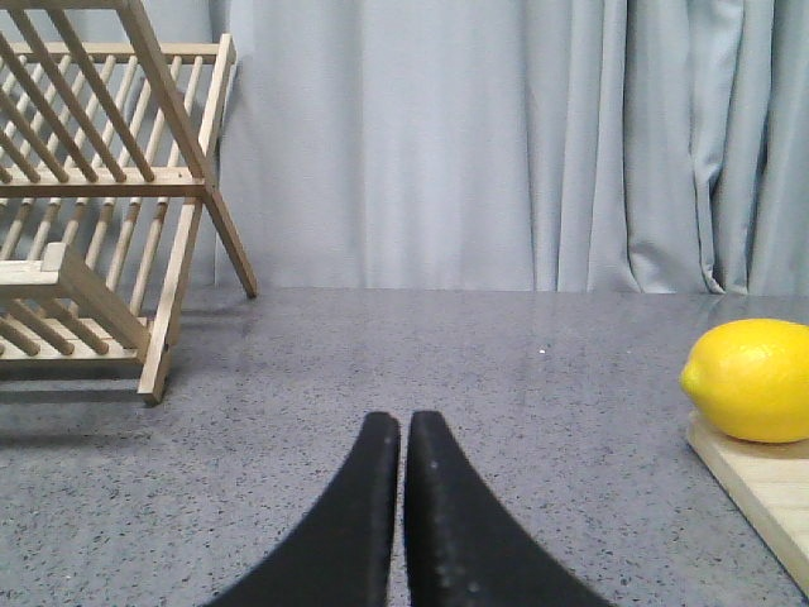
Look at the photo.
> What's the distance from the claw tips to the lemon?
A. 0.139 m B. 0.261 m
B
